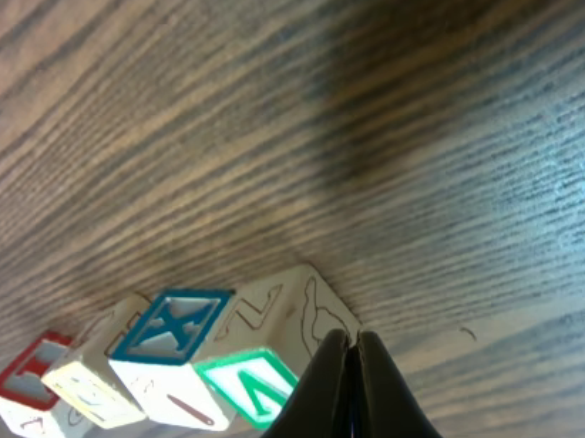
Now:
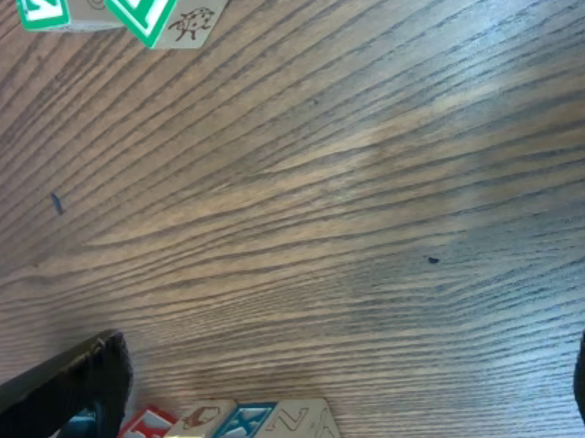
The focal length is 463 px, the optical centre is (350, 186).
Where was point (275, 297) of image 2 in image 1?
[117, 96]
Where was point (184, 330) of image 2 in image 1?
[23, 210]
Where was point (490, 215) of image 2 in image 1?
out of view
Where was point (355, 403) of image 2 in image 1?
[317, 250]
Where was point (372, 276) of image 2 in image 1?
out of view
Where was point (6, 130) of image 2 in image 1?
out of view
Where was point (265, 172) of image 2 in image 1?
out of view
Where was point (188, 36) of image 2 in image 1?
out of view
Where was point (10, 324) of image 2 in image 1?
out of view
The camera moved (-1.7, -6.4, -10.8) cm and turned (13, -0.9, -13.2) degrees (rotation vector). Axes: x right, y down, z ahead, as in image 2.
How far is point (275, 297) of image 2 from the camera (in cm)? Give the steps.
In image 1: (117, 96)
Lens distortion: small
Without the rotation = (117, 96) rotated by (-13, 0.9, 13.2) degrees = (147, 154)
Disparity in y = 154 - 297 = -143 px
Pixels from centre = 154 - 186 = -32 px
Depth = (focal length * move down - pixels from centre * move ahead) / disparity = (463 * (-6.4) - (-32) * (-10.8)) / (-143) = (-2963.2 - 345.6) / (-143) = -3308.8 / (-143) = 23.1 cm
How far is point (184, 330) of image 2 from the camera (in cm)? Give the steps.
In image 1: (23, 210)
Lens distortion: small
Without the rotation = (23, 210) rotated by (-13, 0.9, 13.2) degrees = (19, 240)
Disparity in x = 19 - 184 = -165 px
Pixels from centre = 19 - 350 = -331 px
Depth = (focal length * move right - pixels from centre * move ahead) / disparity = (463 * (-1.7) - (-331) * (-10.8)) / (-165) = (-787.1 - 3574.8) / (-165) = -4361.9 / (-165) = 26.4 cm
